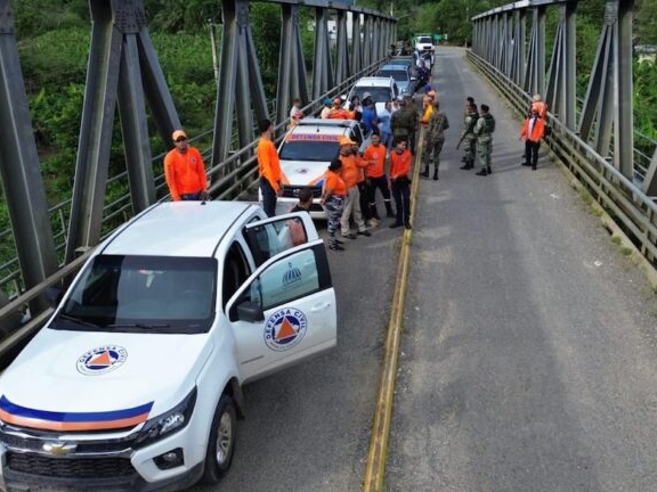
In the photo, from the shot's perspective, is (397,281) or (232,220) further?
(397,281)

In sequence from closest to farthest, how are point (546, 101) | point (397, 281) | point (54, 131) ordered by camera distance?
point (397, 281), point (546, 101), point (54, 131)

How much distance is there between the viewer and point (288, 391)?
23.1 ft

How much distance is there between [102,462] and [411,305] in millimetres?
4987

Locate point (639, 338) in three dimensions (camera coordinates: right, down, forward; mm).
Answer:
(3764, 1127, 7863)

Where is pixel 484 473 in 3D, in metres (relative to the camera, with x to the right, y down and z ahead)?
(1.36, 1.98, 5.73)

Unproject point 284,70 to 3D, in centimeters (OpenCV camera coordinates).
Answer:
(-113, -456, 1735)

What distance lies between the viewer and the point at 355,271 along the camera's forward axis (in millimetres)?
10181

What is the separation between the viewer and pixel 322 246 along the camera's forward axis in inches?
260

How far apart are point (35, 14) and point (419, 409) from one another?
65688 mm

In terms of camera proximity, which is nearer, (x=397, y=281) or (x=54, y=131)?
(x=397, y=281)

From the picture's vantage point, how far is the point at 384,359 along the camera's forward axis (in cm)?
747

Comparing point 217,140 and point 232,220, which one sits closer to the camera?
point 232,220

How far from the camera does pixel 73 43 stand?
1842 inches

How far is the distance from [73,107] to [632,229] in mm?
23183

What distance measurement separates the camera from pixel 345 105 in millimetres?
19005

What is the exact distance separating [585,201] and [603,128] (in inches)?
61.6

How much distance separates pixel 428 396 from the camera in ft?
22.6

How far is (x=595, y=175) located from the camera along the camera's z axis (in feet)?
41.9

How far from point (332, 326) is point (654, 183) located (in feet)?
19.4

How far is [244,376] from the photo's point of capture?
616 cm

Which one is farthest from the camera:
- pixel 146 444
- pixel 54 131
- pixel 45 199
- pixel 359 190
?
pixel 54 131

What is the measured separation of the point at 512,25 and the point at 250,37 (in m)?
25.8
